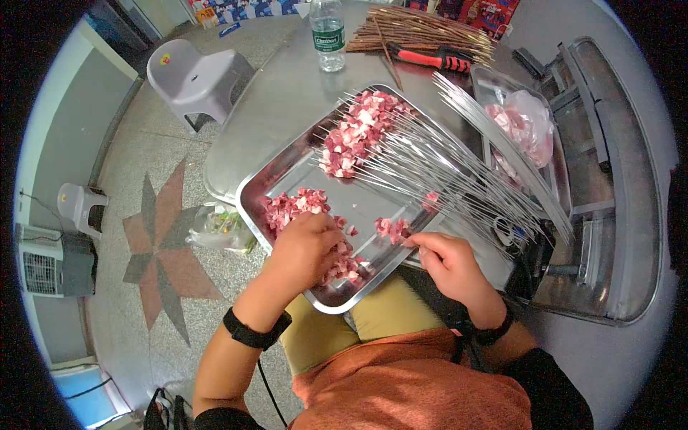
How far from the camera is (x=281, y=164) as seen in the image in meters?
0.38

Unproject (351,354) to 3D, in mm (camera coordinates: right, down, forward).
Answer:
(3, 256, 365)

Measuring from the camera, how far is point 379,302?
41.1cm

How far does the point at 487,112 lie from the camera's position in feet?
1.08

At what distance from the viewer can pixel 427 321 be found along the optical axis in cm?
37.8

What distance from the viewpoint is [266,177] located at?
0.38 metres

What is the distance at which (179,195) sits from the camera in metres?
0.93

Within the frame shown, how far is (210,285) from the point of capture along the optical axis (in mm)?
879

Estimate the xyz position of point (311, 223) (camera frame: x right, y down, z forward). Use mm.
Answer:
(-47, 4, 268)

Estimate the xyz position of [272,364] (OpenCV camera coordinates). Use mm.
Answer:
(-342, 643, 784)

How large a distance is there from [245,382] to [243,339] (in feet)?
0.21

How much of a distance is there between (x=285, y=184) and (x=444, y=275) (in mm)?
289

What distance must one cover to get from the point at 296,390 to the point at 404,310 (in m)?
0.31

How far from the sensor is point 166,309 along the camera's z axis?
2.806 feet

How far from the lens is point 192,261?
0.88m
